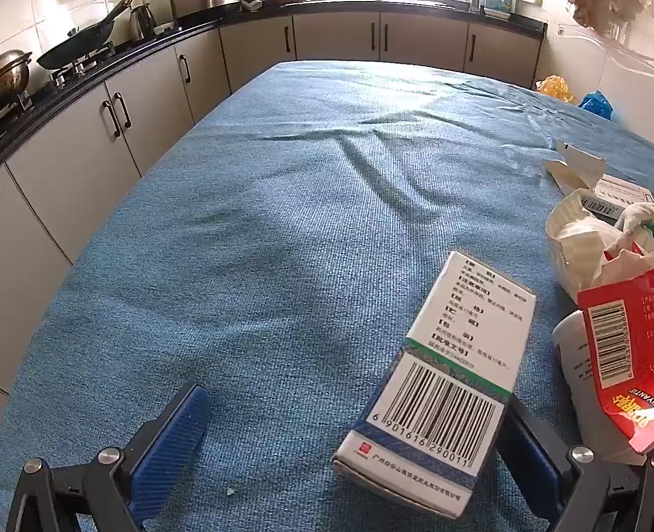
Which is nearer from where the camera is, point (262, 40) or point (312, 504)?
point (312, 504)

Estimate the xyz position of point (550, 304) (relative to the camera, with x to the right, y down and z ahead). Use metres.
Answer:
(0.108, 0.017, 0.127)

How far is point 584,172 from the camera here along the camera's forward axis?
169 mm

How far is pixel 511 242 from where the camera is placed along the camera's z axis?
0.155m

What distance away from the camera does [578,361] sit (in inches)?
3.62

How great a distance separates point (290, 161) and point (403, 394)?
182 millimetres

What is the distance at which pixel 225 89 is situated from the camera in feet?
4.405

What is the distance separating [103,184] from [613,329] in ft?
3.459

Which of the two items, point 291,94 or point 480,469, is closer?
point 480,469

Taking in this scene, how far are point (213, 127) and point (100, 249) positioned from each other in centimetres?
15.8

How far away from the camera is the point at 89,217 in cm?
72.2

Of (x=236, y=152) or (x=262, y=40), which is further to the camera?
(x=262, y=40)

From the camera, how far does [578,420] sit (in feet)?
0.285

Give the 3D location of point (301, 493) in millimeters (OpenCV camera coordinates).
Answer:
(-9, 74, 86)

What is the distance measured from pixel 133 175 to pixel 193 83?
500mm

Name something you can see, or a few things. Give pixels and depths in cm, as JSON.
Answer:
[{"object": "flat white box", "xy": [608, 195], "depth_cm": 16.4}, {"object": "blue cloth", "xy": [296, 206], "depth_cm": 17.9}]

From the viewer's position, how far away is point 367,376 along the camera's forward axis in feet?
0.370

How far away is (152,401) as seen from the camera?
10.7 centimetres
